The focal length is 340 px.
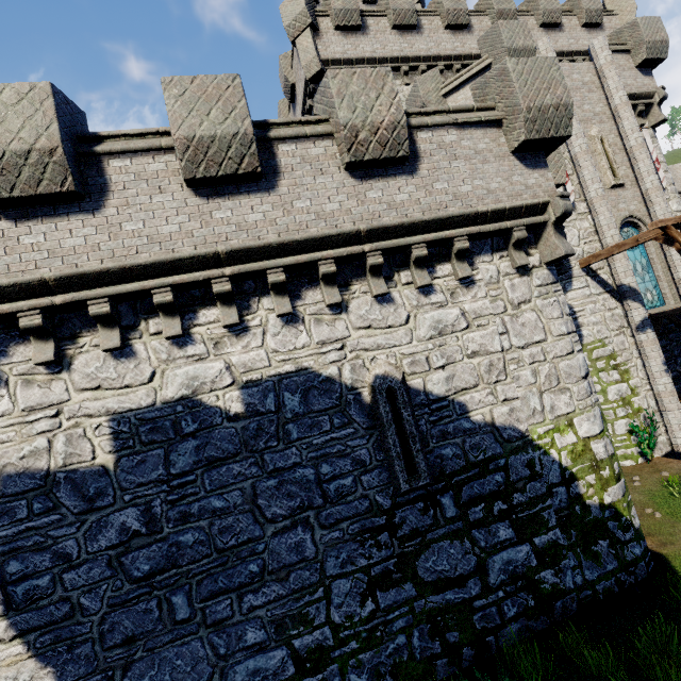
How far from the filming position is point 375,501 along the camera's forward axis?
21.2ft

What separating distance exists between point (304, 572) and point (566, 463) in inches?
231

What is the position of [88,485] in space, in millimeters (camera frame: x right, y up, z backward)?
(-4140, -2389, -5602)

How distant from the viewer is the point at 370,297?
7078 mm

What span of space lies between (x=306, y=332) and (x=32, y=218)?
4905 mm

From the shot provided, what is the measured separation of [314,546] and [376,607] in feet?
5.19

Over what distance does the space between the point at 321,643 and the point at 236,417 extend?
4163 mm

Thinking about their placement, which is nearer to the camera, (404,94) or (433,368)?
(433,368)

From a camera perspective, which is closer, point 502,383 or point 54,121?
point 54,121

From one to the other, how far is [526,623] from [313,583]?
14.2 feet

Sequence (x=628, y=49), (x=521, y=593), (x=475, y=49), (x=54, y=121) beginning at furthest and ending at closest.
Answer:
(x=475, y=49), (x=628, y=49), (x=521, y=593), (x=54, y=121)

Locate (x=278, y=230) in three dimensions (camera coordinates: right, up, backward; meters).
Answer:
(-1.17, 2.07, -6.39)

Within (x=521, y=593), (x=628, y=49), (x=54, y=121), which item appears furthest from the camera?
(x=628, y=49)

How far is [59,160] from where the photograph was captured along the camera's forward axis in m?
5.40

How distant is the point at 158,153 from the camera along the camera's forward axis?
618cm

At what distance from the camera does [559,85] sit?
7.51m

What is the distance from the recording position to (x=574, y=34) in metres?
19.6

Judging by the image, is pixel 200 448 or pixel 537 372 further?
pixel 537 372

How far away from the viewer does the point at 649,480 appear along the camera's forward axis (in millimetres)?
11188

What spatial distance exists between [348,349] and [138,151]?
5.23 meters

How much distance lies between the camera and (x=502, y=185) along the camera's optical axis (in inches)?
299

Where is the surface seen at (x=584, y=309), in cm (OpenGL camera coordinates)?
(942, 121, -1313)

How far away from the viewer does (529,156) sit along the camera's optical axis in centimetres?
793
